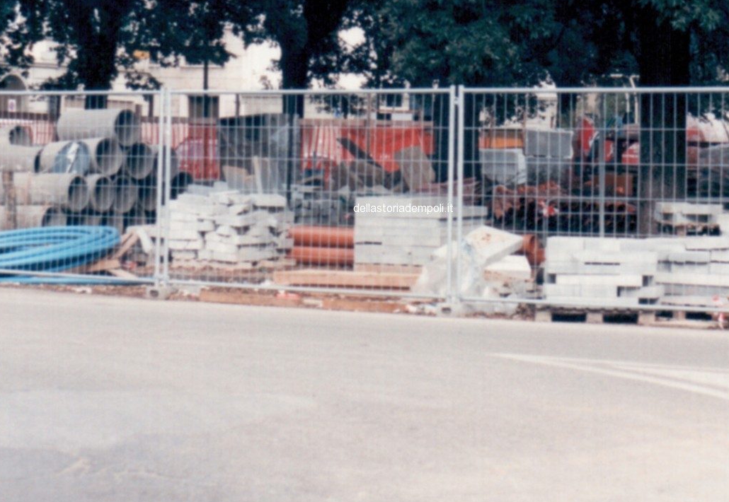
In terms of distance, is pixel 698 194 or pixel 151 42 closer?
pixel 698 194

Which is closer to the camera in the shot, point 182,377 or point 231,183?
point 182,377

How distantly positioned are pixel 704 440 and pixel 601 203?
643 centimetres

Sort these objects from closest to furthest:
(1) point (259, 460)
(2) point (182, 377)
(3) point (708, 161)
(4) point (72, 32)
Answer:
(1) point (259, 460) < (2) point (182, 377) < (3) point (708, 161) < (4) point (72, 32)

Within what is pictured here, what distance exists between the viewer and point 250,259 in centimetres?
1570

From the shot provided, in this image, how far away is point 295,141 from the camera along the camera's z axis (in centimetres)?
1565

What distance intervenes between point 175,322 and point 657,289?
14.8ft

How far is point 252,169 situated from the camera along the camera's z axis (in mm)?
15873

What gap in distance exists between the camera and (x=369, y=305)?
15169 mm

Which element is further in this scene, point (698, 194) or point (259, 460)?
point (698, 194)

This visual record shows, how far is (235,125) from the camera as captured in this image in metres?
16.1

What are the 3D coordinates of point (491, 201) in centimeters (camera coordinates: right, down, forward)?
(126, -49, 1455)

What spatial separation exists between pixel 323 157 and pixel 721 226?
4.24 meters

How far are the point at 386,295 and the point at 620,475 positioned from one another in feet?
25.6

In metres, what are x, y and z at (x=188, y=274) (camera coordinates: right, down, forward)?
(-1.89, 0.25, 15.86)

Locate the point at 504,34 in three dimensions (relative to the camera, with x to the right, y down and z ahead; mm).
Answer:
(1790, -2763, 18618)

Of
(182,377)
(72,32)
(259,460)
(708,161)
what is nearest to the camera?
(259,460)

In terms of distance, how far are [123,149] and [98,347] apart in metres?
6.33

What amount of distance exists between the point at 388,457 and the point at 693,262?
6952mm

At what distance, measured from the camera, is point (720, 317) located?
13.7 meters

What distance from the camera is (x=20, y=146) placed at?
760 inches

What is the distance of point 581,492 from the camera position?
6693 mm

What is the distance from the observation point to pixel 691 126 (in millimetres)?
14938
